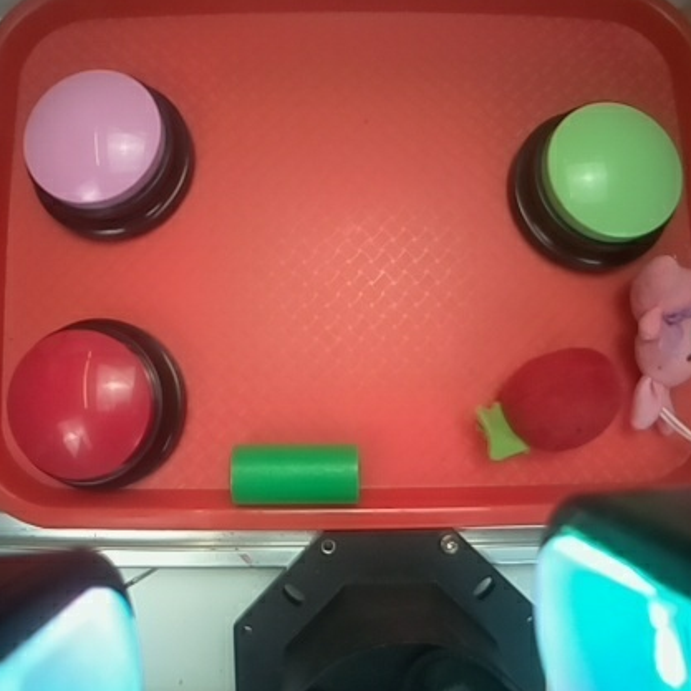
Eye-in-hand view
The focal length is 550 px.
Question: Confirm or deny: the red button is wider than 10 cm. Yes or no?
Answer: no

